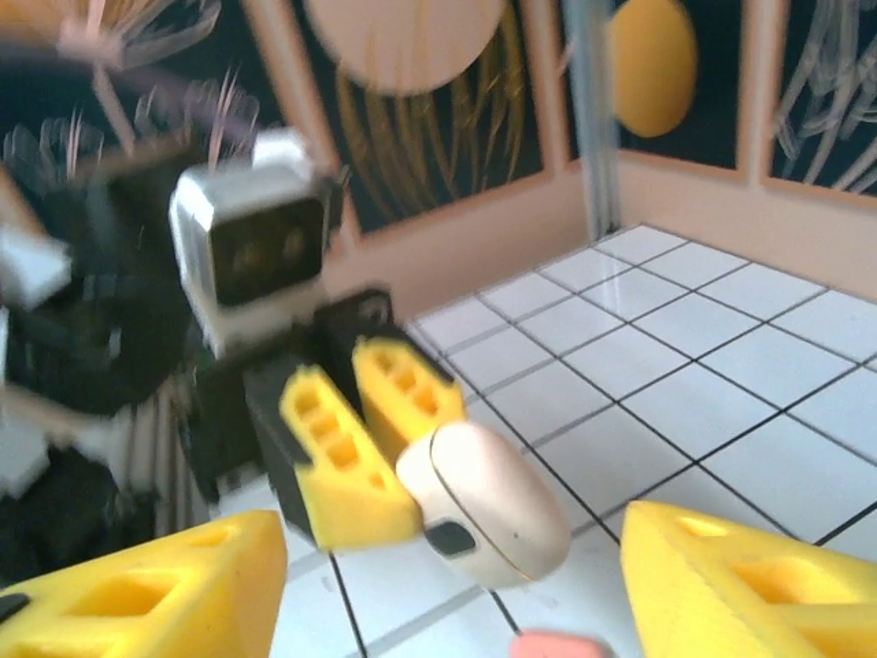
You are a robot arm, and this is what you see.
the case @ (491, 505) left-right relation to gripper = right
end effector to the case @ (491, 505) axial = 4 centimeters
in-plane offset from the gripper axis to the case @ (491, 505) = 1 centimeter right, then 3 centimeters down
